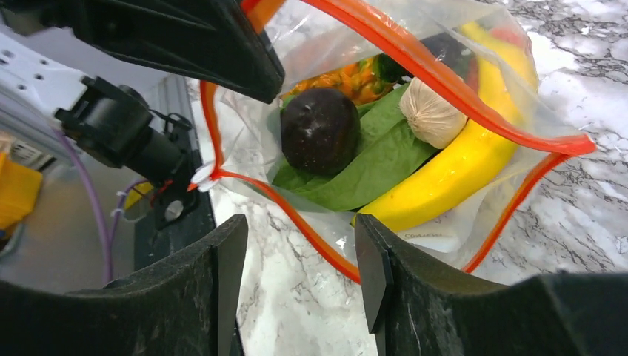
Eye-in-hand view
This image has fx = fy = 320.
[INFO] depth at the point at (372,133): 24.8 centimeters
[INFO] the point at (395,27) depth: 11.2 centimeters
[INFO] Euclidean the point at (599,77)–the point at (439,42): 13.8 centimeters
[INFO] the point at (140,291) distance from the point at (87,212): 58.8 centimeters
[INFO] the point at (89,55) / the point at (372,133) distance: 60.9 centimeters
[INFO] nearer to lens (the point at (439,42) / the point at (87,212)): the point at (439,42)
